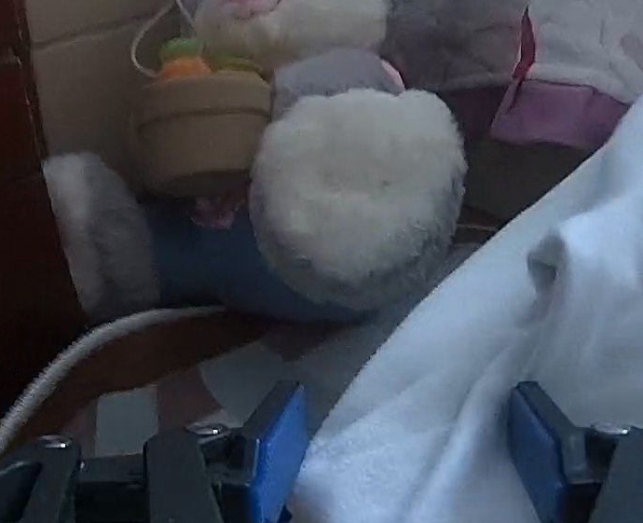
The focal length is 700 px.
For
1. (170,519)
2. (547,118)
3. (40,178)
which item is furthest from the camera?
(547,118)

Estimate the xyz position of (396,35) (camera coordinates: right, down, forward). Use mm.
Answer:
(52, -161, 475)

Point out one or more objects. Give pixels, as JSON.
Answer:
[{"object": "plush rabbit", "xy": [316, 79]}]

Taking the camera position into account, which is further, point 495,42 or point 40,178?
point 495,42

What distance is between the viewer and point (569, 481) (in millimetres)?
90

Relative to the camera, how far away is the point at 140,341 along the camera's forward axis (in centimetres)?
38.4

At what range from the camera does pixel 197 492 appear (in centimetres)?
8.4

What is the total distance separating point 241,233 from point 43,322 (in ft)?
0.479

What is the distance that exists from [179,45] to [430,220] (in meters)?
0.190

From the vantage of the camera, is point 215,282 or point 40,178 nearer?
point 40,178

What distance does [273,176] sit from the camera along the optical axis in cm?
37.4

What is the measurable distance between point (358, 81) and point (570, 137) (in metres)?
0.142

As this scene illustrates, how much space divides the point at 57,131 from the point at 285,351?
0.261 m

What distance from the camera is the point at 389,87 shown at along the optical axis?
1.416 ft

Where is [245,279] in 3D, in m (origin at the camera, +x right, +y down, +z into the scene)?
(-0.049, 0.011, 0.450)

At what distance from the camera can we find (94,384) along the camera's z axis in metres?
0.345

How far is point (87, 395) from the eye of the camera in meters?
0.341

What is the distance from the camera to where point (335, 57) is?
0.438 m
